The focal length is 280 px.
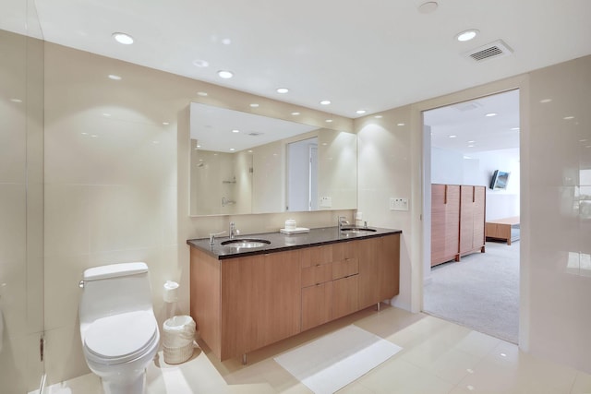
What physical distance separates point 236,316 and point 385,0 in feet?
7.12

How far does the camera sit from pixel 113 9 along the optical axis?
1.56 meters

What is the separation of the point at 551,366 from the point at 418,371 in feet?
3.42

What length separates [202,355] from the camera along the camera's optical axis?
2.25m

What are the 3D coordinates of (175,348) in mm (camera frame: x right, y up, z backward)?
(-904, -1145, -2123)

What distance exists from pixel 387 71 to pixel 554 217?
68.3 inches

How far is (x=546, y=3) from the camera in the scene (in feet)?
4.84

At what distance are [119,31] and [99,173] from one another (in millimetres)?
977

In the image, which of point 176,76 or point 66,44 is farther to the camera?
point 176,76

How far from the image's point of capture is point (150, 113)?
225 cm

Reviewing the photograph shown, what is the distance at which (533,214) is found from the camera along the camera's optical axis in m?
2.28

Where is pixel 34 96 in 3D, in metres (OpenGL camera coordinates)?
(-1.57, 0.61, -1.69)

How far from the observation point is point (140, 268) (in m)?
2.08

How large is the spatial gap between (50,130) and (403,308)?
3606 millimetres

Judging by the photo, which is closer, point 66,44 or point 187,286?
point 66,44

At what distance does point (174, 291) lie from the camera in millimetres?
2211

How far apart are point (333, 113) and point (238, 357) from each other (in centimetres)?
280

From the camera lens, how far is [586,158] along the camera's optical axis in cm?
204

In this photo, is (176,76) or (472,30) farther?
(176,76)

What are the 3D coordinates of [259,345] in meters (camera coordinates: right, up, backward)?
(-0.27, -1.13, -2.14)

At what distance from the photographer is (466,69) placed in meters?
2.28

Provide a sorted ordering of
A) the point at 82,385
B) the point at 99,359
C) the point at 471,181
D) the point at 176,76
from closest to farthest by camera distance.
1. the point at 99,359
2. the point at 82,385
3. the point at 176,76
4. the point at 471,181

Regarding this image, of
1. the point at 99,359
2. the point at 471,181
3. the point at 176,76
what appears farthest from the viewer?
the point at 471,181
